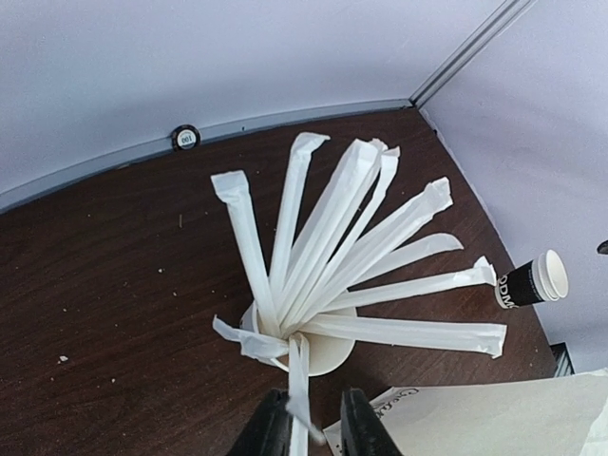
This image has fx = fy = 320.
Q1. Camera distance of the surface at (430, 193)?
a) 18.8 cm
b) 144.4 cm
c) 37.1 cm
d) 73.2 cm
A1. a

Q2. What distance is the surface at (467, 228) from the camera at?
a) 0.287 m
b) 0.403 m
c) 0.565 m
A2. c

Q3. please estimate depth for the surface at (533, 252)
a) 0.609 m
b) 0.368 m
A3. a

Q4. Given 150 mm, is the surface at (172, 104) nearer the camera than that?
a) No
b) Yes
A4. a

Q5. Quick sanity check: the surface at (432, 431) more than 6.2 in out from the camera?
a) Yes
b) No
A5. a

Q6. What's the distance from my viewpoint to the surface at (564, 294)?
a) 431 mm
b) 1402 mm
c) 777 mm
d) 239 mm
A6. a

